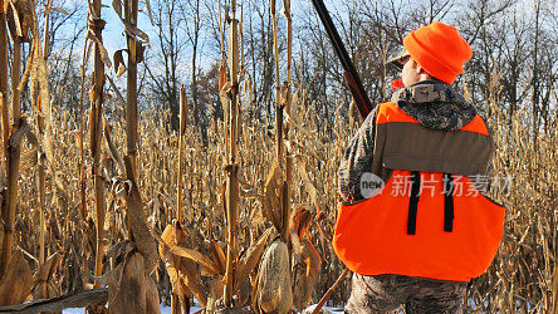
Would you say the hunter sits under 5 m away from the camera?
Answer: yes
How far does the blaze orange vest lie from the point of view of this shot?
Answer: about 2.85 m
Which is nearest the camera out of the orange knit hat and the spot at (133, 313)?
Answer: the spot at (133, 313)
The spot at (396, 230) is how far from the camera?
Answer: about 2.86 m
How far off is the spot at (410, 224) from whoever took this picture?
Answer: about 2.84 m
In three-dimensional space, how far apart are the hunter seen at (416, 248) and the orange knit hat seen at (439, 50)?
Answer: about 0.70 m
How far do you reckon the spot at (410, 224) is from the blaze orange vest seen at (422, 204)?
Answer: about 0.08 m
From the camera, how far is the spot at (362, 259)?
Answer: about 2.94 m
